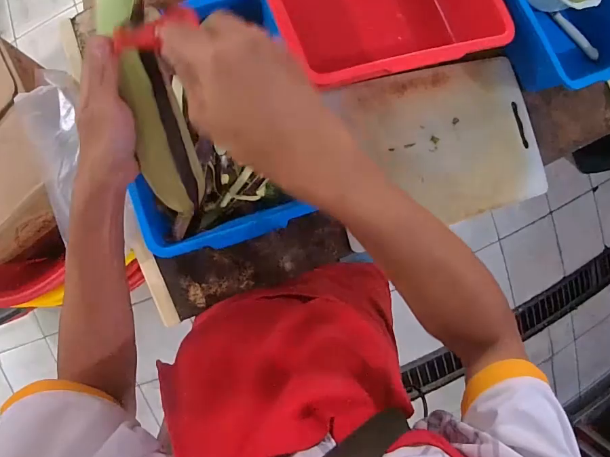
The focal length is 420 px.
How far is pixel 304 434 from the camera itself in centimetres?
24.3

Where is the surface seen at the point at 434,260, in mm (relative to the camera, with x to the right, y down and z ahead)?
(89, 21, 276)

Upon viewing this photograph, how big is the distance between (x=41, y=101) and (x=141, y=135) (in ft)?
0.818

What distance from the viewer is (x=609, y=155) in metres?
1.555

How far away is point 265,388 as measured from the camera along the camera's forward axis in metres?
0.287

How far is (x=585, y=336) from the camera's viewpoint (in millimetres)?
1649

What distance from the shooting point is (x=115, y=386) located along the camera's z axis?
0.351 m

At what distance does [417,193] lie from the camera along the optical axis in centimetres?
58.6

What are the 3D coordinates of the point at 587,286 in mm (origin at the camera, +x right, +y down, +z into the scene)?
(1375, 268, 1662)

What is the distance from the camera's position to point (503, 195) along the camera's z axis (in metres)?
0.605

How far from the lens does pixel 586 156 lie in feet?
5.169

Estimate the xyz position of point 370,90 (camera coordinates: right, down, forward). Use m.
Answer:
(0.095, -0.194, 0.566)

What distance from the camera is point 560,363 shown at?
1645mm
